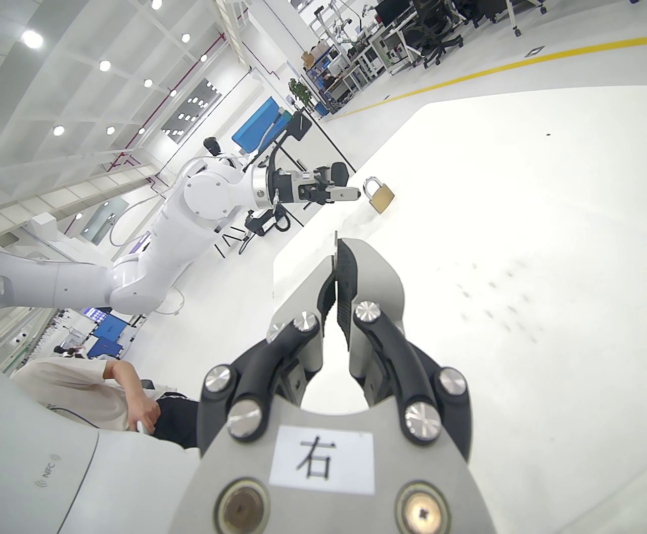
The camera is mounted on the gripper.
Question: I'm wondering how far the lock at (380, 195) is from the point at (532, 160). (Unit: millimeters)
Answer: 220

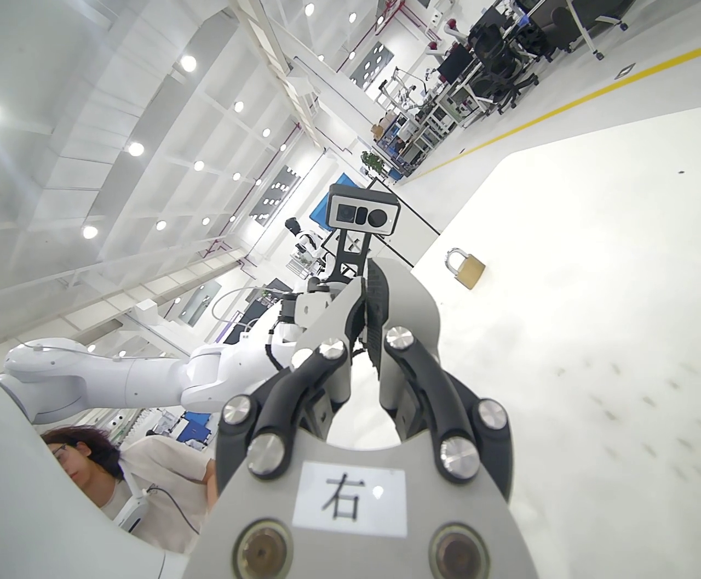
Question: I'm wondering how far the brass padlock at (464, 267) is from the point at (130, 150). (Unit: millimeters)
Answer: 4510

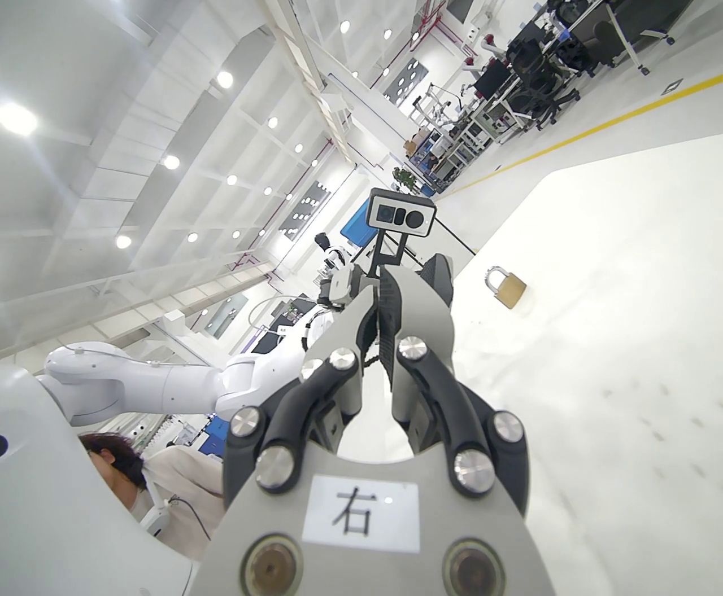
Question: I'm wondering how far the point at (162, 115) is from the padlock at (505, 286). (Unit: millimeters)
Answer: 4181

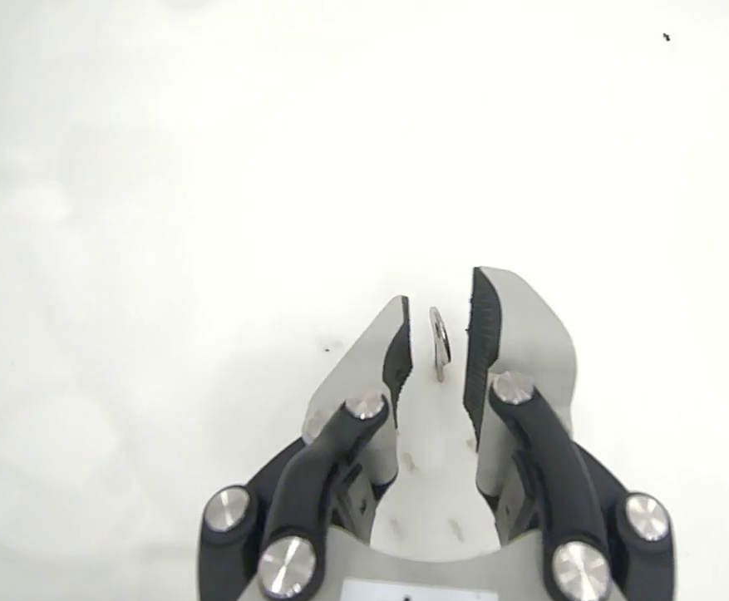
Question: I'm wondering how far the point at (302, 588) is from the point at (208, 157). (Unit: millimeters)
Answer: 151

